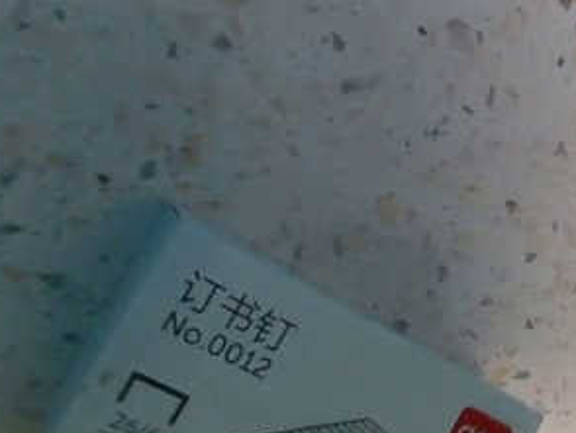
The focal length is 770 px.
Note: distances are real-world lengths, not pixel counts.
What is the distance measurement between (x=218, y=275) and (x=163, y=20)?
0.031m

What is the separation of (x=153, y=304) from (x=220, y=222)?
0.018 meters

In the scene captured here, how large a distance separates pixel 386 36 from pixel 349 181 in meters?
0.019

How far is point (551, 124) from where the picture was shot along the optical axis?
107 millimetres

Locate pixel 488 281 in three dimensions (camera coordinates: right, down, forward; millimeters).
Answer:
(29, 9, 108)

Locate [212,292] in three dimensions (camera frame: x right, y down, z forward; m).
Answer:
(-0.008, 0.008, 0.086)

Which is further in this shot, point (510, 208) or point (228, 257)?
point (510, 208)

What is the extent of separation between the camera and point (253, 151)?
0.321 ft

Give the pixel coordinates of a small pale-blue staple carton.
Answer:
(292,408)

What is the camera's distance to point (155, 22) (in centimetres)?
9.3

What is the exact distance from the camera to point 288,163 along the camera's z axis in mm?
99

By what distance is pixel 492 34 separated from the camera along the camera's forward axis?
103 millimetres

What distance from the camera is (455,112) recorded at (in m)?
0.103

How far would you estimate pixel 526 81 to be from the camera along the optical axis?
0.105 meters

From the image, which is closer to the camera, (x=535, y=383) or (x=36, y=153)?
(x=36, y=153)

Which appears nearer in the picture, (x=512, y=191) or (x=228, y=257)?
(x=228, y=257)

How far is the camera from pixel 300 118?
98 mm

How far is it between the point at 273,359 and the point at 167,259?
1.7 centimetres
